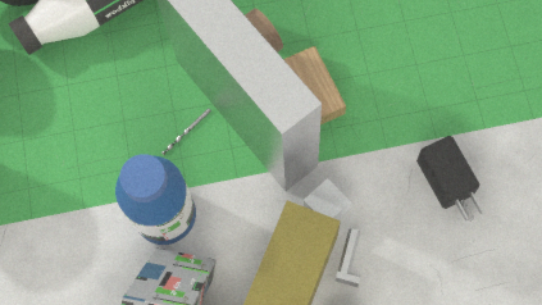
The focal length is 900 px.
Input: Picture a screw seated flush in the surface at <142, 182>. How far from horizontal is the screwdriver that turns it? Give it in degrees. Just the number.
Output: 90
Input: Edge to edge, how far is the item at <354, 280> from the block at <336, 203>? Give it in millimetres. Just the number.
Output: 11
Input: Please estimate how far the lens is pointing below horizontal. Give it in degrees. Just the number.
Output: 72
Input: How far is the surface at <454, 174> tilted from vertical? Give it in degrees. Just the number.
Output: 90
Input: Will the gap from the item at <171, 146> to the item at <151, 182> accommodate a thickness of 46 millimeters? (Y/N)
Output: N
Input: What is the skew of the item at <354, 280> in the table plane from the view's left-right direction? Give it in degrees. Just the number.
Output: 74
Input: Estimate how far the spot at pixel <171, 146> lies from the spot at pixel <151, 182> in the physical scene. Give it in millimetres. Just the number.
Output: 120
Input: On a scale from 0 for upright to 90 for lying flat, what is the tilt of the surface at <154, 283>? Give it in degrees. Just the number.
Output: 35
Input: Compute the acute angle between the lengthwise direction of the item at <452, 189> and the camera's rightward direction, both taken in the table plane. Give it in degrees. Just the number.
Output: 65
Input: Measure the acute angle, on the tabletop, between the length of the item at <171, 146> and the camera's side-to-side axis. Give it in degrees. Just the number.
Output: 46
